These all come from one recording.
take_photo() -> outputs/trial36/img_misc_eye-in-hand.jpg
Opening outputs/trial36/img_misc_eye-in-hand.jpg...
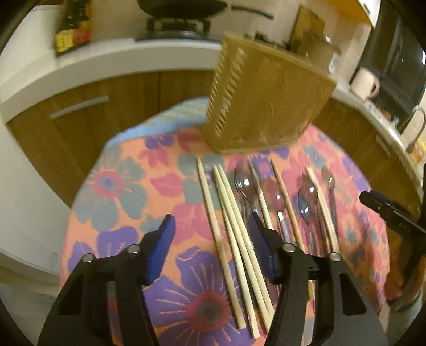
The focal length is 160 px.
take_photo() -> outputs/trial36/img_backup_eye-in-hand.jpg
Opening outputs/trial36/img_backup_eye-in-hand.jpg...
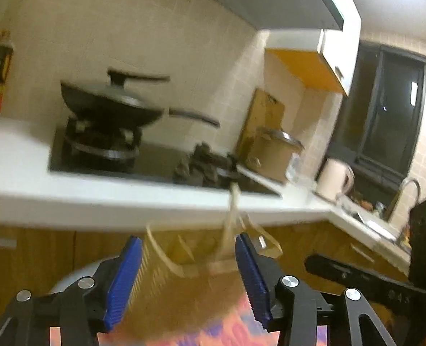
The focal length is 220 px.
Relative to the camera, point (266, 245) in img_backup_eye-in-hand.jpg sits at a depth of 30.5 cm.
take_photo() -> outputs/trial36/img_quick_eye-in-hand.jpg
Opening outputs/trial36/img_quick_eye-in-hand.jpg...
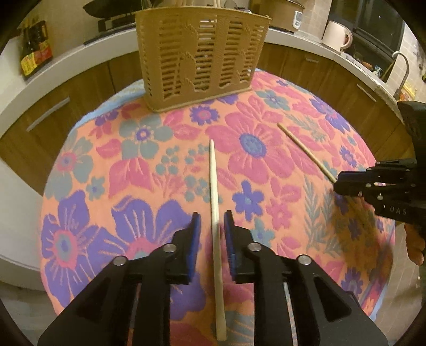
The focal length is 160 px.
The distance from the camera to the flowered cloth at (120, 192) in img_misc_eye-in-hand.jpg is 15.8 cm.
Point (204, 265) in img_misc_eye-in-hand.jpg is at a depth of 13.6 cm.
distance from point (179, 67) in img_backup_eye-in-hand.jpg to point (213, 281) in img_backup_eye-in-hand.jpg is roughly 90.5 cm
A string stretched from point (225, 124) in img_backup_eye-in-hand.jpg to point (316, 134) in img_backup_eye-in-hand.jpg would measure 70.8 cm.
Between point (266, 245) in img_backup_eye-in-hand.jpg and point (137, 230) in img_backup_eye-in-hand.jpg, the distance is 21.5 cm.
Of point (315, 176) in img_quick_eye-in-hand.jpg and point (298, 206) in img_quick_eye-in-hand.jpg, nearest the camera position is point (298, 206) in img_quick_eye-in-hand.jpg.
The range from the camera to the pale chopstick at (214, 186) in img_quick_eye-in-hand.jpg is 15.4 cm.
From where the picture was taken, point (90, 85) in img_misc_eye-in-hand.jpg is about 20.3 cm away.
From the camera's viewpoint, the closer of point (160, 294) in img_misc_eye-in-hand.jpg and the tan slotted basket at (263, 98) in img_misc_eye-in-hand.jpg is point (160, 294) in img_misc_eye-in-hand.jpg.
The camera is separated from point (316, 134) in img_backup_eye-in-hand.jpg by 142.9 cm.
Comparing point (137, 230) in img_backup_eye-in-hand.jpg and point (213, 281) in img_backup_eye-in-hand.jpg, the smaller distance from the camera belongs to point (213, 281) in img_backup_eye-in-hand.jpg.
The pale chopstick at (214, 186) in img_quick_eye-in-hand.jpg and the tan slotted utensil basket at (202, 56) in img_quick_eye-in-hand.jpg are 16.1 cm apart.
